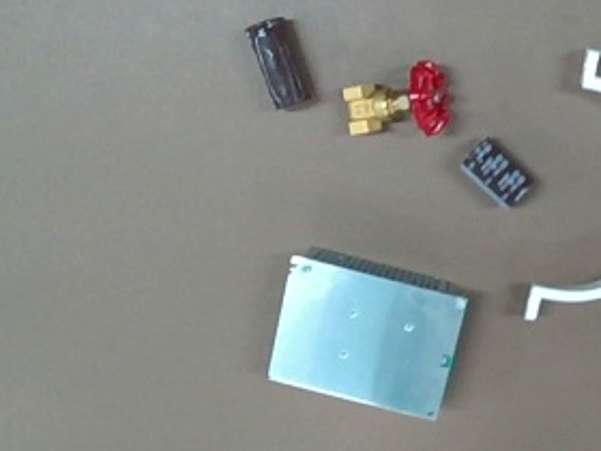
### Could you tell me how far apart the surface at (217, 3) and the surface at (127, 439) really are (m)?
0.357m

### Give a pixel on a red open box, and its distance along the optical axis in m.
I don't see the red open box anywhere in the frame.

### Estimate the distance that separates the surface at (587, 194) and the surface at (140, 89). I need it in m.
0.341m

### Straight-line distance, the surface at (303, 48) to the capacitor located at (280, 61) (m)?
0.027m

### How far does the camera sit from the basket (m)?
I can't spot any basket.

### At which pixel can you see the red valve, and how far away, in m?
(402, 102), 0.584m

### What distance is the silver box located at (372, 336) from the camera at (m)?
0.606m

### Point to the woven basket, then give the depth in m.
I don't see the woven basket anywhere in the frame.

